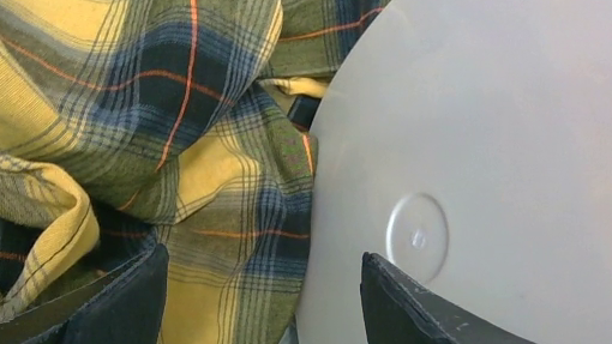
Right now, the plaid cloth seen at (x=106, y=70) is 10.4 centimeters from the gripper tips.
